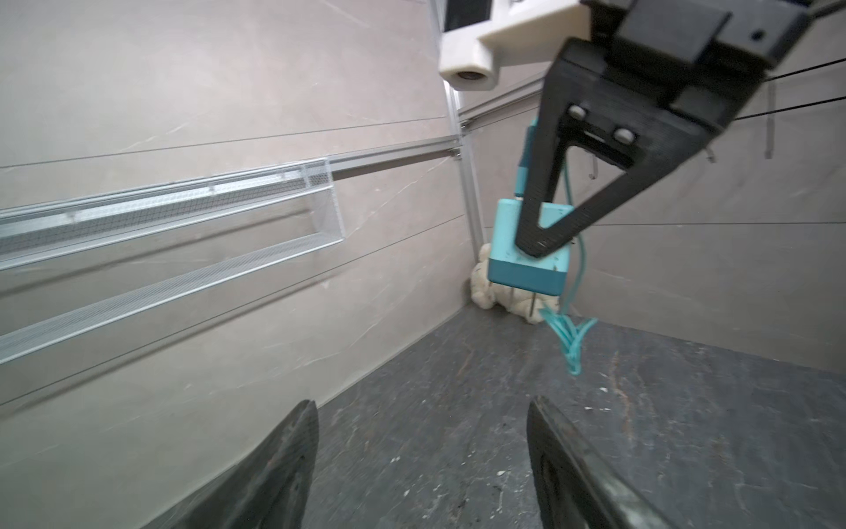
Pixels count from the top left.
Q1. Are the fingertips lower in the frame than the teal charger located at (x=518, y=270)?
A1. Yes.

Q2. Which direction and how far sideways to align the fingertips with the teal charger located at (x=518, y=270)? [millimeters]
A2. Probably 52 mm to the right.

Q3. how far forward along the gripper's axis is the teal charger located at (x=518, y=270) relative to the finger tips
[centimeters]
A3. Roughly 7.5 cm ahead of the tips.

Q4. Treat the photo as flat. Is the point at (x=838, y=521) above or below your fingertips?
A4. The point at (x=838, y=521) appears below the fingertips in the photo.

